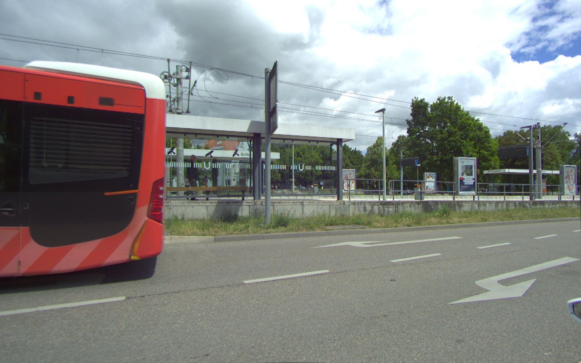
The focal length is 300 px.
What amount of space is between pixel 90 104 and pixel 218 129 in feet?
21.6

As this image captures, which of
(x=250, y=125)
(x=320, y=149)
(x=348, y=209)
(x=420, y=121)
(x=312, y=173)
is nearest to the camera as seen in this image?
(x=250, y=125)

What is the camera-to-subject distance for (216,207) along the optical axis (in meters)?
10.3

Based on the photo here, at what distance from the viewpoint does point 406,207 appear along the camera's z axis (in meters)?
12.1

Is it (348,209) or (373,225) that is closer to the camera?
(373,225)

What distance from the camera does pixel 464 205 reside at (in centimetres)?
1511

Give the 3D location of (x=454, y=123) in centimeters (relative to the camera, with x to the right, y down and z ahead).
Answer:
(2330, -839, 4300)

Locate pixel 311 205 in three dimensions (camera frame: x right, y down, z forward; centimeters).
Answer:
(75, 83, 1177)

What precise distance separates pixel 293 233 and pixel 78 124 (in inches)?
214

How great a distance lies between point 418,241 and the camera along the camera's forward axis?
7721 millimetres

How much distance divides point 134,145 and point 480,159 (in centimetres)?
4625

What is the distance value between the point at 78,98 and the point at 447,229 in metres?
10.2

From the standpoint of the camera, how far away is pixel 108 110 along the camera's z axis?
407 cm

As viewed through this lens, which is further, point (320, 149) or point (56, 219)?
point (320, 149)

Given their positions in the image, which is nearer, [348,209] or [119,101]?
[119,101]

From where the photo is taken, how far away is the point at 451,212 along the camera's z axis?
13.2 m

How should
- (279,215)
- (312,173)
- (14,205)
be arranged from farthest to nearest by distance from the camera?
(312,173) > (279,215) > (14,205)

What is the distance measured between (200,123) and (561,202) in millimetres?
21408

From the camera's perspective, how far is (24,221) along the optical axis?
374 cm

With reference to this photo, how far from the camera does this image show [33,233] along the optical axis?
3790mm

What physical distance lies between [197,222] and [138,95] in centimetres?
495

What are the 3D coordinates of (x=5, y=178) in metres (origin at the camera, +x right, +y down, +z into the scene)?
(-3.64, -0.07, 3.78)

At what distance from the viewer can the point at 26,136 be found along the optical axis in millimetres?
3738
